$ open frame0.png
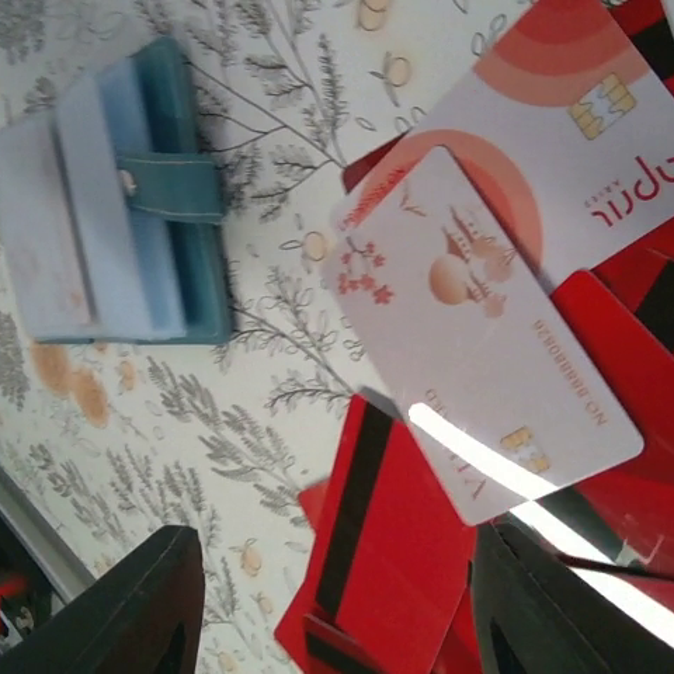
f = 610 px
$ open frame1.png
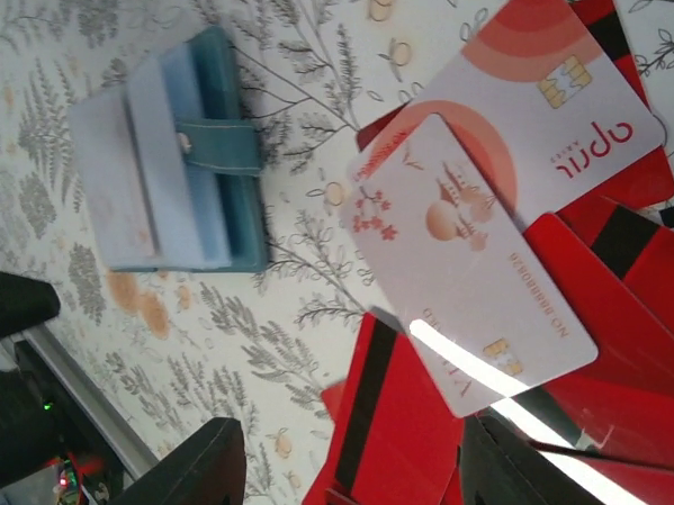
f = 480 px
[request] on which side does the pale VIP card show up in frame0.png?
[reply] Right.
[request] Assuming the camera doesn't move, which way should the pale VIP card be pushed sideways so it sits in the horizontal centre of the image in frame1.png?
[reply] Left.
